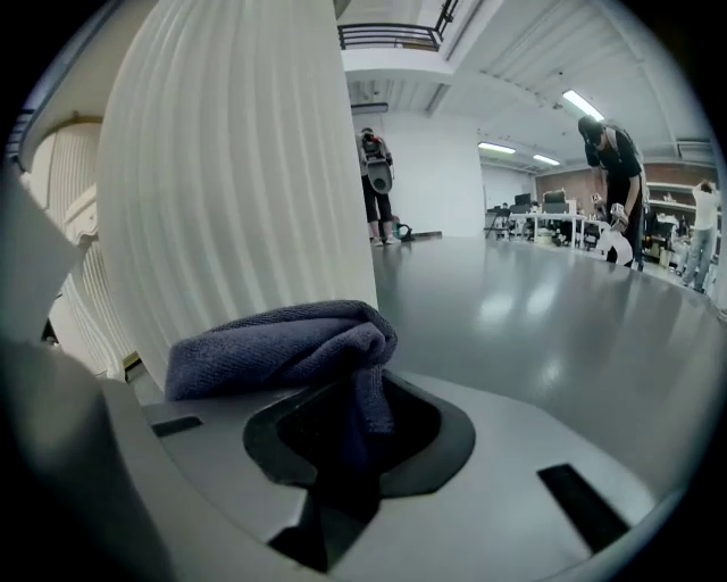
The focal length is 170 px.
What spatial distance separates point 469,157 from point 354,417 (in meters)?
4.44

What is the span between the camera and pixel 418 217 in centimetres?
320.6

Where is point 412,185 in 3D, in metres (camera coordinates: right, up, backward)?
(0.964, 1.996, -2.992)

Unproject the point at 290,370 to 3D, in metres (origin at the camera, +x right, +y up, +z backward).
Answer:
(-0.042, -0.047, -0.089)

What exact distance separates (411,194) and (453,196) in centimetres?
90.4

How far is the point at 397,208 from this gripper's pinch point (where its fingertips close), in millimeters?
3508

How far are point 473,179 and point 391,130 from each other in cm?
193.9

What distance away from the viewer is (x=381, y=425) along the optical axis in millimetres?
73

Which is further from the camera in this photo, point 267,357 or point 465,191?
point 465,191

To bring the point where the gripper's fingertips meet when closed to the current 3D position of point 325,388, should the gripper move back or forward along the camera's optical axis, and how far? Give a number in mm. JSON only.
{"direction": "back", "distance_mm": 25}

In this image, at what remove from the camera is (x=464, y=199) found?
9.971 ft

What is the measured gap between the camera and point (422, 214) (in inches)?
125.20

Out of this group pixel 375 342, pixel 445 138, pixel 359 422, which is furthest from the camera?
pixel 445 138

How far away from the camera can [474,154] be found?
268.3 cm

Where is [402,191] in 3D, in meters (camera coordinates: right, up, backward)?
(0.761, 1.877, -3.033)

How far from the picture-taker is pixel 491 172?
348.1 cm

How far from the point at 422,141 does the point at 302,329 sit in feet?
13.30

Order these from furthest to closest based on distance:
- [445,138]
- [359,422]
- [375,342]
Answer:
[445,138], [375,342], [359,422]

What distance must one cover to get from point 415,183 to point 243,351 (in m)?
3.72

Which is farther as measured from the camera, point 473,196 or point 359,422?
point 473,196

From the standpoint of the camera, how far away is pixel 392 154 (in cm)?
277.1

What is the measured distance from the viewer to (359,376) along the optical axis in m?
0.09

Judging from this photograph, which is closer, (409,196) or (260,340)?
(260,340)

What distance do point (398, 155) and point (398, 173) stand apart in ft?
1.22

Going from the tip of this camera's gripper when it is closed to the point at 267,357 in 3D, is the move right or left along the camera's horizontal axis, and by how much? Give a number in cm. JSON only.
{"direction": "left", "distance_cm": 4.5}

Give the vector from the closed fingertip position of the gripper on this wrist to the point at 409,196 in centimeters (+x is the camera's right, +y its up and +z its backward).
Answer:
(90.6, 185.3, -295.5)

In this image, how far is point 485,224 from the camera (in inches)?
126.79
